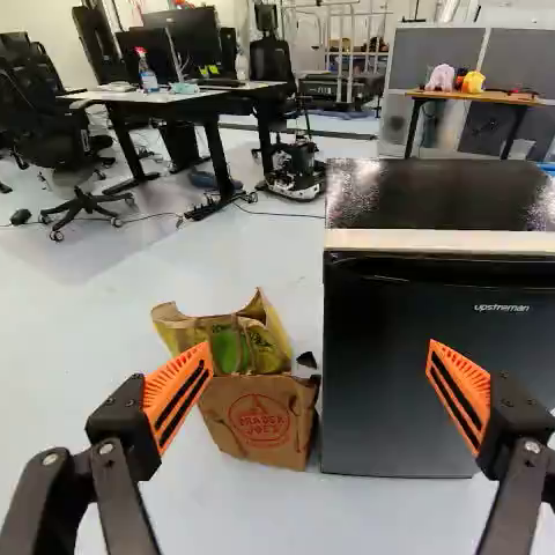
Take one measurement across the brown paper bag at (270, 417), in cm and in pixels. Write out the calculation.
Physical span ≈ 31.6 cm
Edge pixels: (200, 407), (312, 423)
Span in pixels = √((312 - 200)² + (423 - 407)²) = 113 px
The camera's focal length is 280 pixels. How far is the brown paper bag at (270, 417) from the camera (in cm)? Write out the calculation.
Depth = focal length × physical span / span in pixels = 280 × 31.6 / 113 = 78.3 cm
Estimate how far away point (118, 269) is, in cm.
159.1
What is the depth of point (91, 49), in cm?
318.3
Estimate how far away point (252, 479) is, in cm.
81.3
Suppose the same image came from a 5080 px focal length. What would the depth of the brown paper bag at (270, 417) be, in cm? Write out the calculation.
Depth = focal length × physical span / span in pixels = 5080 × 31.6 / 113 = 1420.6 cm
